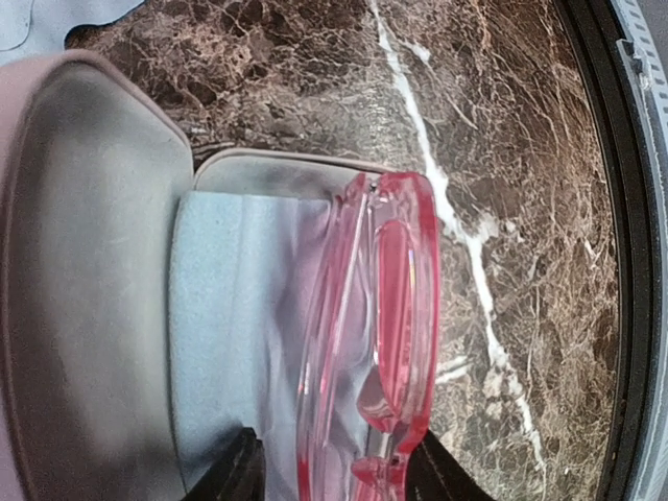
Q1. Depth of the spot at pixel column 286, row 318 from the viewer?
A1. 105 mm.

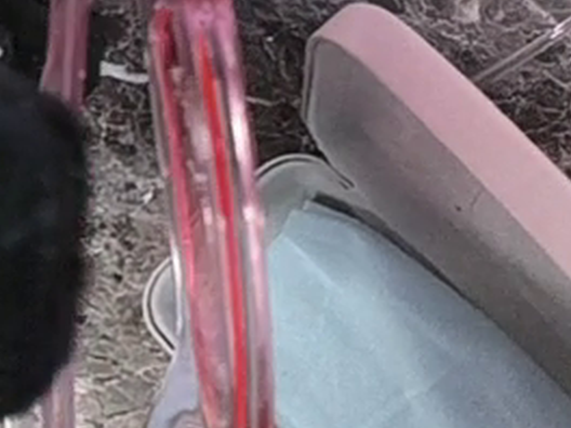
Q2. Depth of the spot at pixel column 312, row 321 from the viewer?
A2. 214 mm.

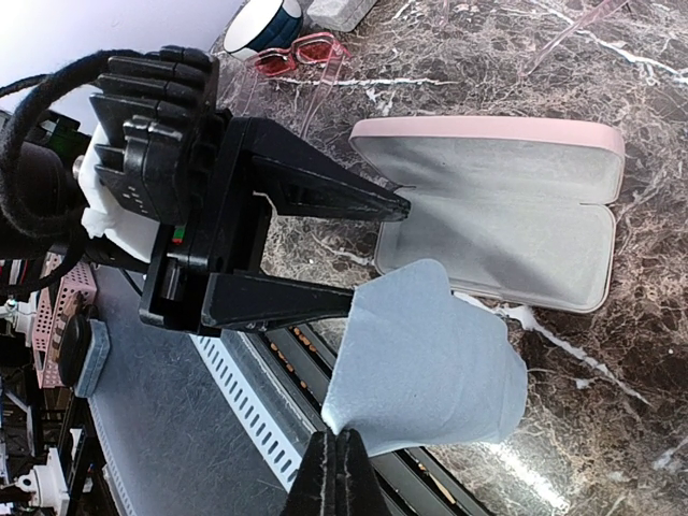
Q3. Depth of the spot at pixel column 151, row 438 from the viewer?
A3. 421 mm.

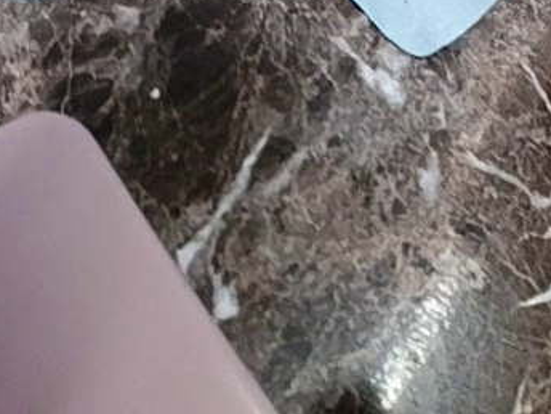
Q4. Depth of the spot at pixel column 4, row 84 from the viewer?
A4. 144 mm.

